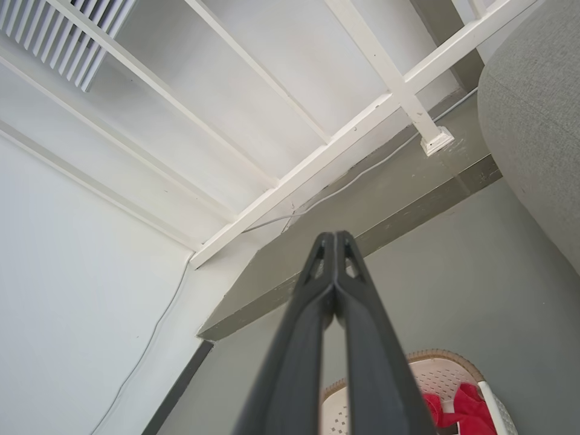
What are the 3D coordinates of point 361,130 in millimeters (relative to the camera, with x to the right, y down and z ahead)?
(169, -205, 679)

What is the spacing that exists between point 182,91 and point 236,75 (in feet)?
0.573

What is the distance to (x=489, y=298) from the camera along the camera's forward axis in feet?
1.514

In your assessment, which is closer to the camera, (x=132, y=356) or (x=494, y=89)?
(x=494, y=89)

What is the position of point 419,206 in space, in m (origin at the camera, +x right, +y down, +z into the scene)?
(0.294, -0.025, 0.641)

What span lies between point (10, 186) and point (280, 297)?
77.1 centimetres

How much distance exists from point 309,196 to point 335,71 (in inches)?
16.68

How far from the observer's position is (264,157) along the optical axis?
1.033m

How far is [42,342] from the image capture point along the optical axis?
89.0 cm

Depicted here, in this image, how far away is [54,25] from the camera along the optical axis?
2.183ft

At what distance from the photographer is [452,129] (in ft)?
2.218

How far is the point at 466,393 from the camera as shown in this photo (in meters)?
0.368

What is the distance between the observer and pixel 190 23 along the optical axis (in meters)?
0.804

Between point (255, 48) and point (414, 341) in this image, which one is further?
point (255, 48)

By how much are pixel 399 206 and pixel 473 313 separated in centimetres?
27.6

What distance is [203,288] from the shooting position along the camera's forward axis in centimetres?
107.3

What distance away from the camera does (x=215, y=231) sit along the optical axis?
3.471ft

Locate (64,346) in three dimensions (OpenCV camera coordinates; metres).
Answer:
(-0.654, 0.377, 0.916)

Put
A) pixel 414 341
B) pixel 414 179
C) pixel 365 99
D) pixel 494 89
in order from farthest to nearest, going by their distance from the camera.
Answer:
1. pixel 365 99
2. pixel 414 179
3. pixel 414 341
4. pixel 494 89

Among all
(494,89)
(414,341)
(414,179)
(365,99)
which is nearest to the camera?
(494,89)

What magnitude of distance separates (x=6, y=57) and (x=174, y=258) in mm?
642

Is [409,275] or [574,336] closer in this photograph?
[574,336]

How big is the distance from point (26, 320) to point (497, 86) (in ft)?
3.895
